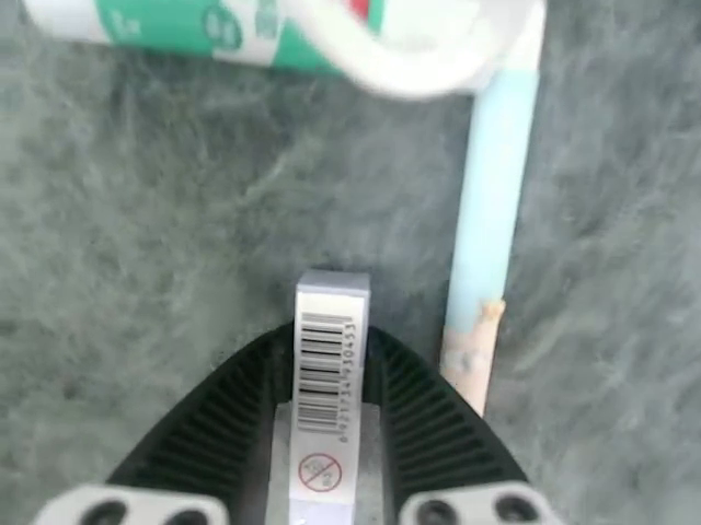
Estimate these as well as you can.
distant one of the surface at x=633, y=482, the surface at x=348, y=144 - The surface at x=633, y=482
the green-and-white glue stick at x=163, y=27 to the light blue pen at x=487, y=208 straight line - 0.073 meters
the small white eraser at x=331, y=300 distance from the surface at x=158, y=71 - 0.062 meters
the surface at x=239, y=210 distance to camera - 0.116 meters
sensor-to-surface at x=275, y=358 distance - 0.111 meters
